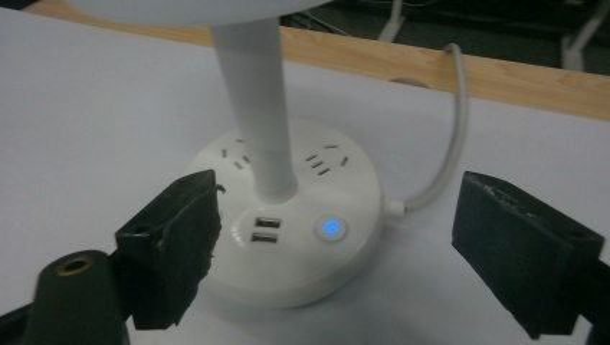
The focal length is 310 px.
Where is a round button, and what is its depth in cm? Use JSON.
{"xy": [331, 226], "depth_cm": 15.6}
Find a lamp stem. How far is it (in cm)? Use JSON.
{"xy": [248, 49], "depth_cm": 10.1}
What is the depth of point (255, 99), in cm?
11.7
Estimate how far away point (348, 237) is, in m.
0.154
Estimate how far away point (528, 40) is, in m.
1.564
